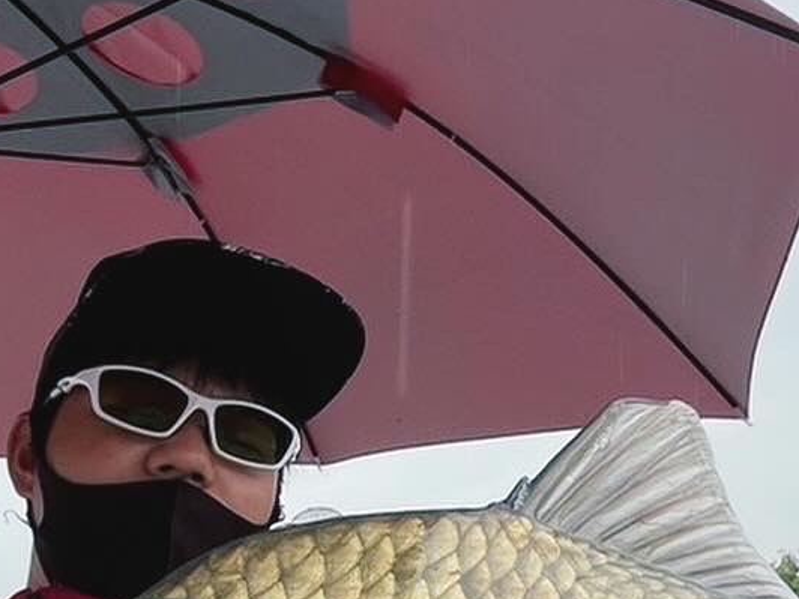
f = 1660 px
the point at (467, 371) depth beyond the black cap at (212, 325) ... 51.5 centimetres.
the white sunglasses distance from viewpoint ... 104.2 centimetres.
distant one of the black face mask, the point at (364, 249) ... The point at (364, 249).
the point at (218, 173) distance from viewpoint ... 148.3 centimetres.
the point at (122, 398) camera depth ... 103.9 centimetres.
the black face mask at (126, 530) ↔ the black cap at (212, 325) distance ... 14.0 centimetres.
